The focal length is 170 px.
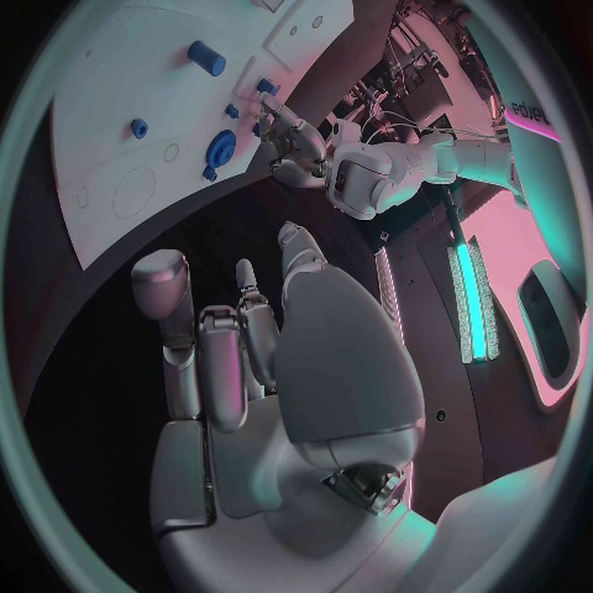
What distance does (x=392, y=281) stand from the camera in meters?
1.870

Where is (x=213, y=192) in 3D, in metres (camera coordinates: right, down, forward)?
(-0.187, -0.199, 0.341)

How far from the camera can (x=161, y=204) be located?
0.650ft

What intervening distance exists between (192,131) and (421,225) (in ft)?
9.035

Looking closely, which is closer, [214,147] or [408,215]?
[214,147]

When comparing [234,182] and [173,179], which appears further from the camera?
[234,182]

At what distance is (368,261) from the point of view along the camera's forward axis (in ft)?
7.441

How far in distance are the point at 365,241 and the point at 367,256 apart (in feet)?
1.013

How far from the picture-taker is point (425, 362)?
40.27 inches

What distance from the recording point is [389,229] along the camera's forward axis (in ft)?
7.692

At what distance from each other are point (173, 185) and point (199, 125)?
86 mm

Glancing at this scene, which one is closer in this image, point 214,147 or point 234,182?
point 214,147

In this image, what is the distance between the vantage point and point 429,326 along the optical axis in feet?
3.753

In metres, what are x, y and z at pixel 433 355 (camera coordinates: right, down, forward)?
(1.107, 0.370, 0.998)

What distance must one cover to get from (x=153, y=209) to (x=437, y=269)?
2.070 m

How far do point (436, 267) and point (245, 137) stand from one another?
6.423ft

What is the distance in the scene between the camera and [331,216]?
6.316 ft

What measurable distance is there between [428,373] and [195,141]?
61.03 inches

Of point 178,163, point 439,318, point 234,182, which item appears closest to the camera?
point 178,163

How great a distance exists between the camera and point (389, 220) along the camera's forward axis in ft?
7.595

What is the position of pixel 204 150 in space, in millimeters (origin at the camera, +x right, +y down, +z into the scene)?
(-139, -186, 204)

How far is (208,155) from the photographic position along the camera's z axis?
214 mm

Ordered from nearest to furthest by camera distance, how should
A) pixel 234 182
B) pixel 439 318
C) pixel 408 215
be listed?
1. pixel 234 182
2. pixel 439 318
3. pixel 408 215
